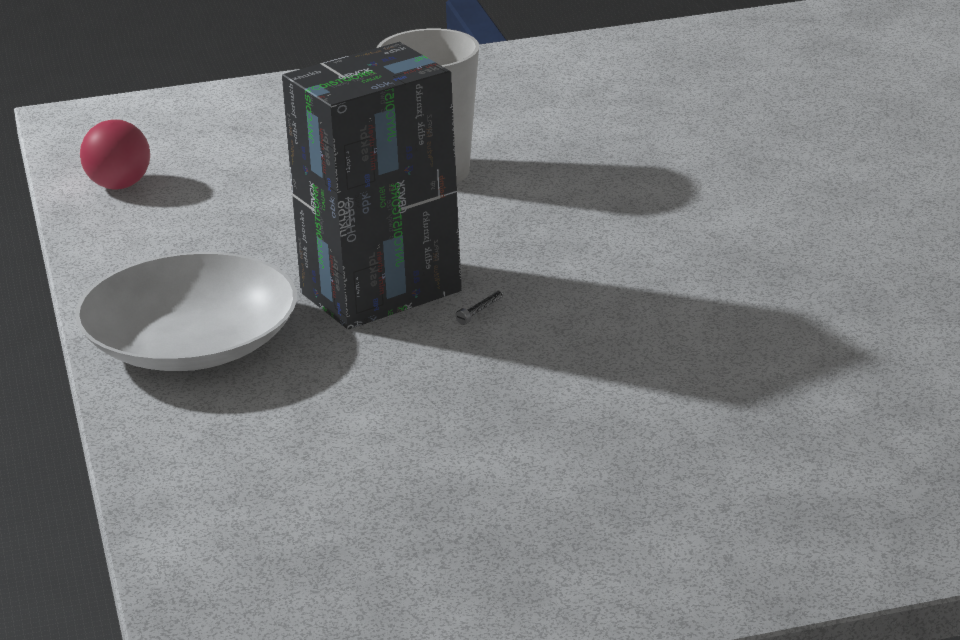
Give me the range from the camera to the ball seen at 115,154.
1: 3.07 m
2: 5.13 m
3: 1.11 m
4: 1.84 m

4

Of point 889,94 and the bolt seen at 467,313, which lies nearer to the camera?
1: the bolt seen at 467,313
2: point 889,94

1

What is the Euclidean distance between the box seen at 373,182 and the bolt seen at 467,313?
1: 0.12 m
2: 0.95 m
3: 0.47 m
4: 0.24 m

1

